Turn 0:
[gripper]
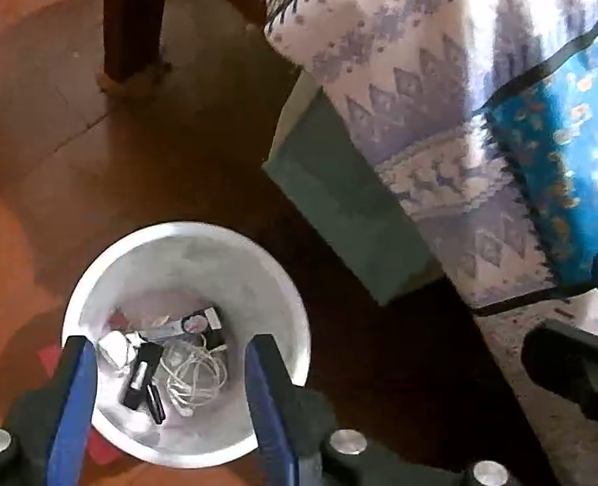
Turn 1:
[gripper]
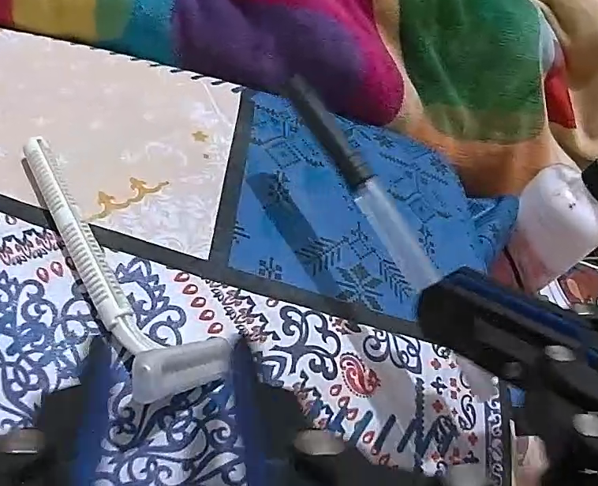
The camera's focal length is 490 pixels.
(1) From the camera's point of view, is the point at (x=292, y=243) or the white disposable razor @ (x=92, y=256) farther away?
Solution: point at (x=292, y=243)
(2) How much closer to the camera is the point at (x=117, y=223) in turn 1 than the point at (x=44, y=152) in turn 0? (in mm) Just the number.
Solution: 375
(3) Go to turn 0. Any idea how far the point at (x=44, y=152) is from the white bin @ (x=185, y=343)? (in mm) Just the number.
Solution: 294
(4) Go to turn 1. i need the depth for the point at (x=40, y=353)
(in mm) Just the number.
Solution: 121
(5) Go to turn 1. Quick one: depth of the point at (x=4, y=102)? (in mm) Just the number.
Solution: 161
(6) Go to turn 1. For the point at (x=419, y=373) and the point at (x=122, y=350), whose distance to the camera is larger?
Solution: point at (x=419, y=373)
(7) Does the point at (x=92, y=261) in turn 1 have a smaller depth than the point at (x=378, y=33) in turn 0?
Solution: yep
